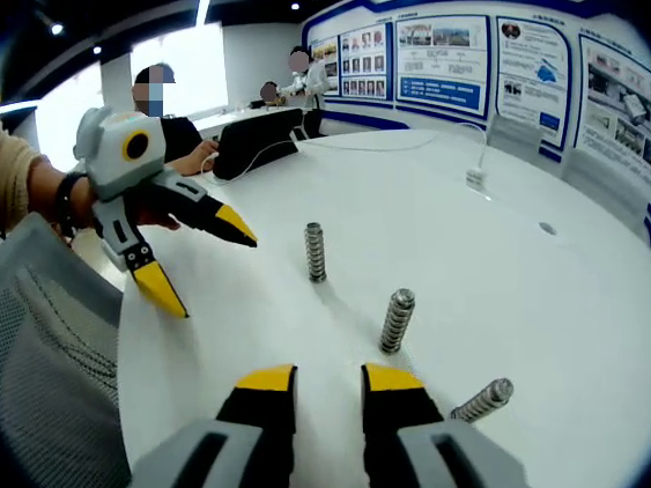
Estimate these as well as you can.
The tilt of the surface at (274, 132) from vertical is 25 deg.
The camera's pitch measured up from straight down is 54 deg.
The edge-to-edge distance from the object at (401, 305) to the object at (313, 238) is 82mm.
